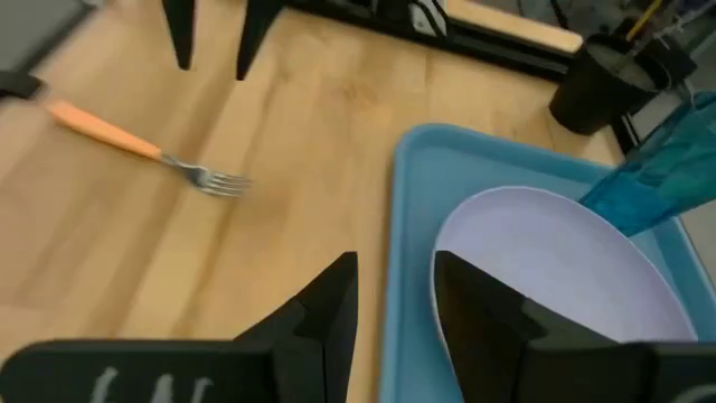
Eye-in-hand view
alignment move for the orange handle seen at (81, 121)? No need to be exact.
Answer: left 0.27m / up 0.01m
Operator check: the fork seen at (217, 184) left or right of TCP?
Answer: left
left/right distance from the fingertips to the cup seen at (660, 184)
No need to be exact.
Answer: right 0.27m
from the fingertips, is the tray seen at (455, 161) under 0.2m away
Answer: no
How much reach is still needed along the approach axis to get level with the fork seen at (217, 184)? No need to be exact.
Answer: 0.22m
